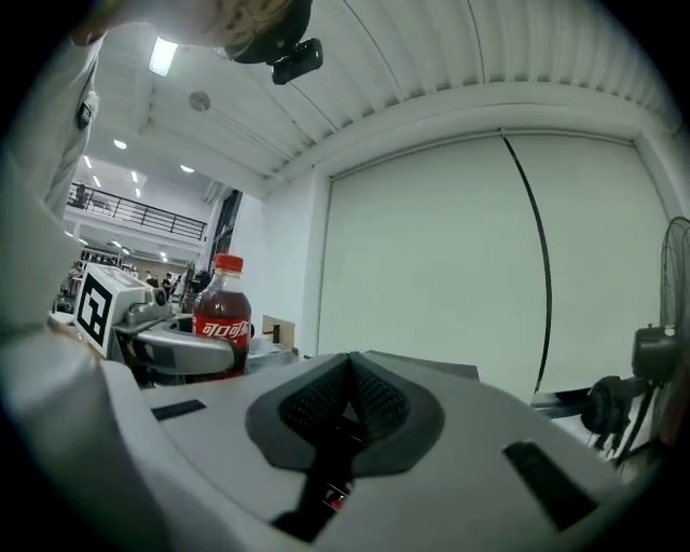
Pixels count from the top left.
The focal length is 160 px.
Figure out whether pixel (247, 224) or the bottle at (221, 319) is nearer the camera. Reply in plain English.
The bottle at (221, 319) is nearer the lens.
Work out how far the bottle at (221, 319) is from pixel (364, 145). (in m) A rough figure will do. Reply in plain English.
Around 1.6 m.
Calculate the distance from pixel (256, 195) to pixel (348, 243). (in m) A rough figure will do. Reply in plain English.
Close to 1.7 m.
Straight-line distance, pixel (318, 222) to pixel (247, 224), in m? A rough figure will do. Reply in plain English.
My estimate is 1.6 m.
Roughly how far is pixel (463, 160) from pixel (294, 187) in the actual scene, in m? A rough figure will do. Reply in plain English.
Roughly 1.7 m in a straight line.
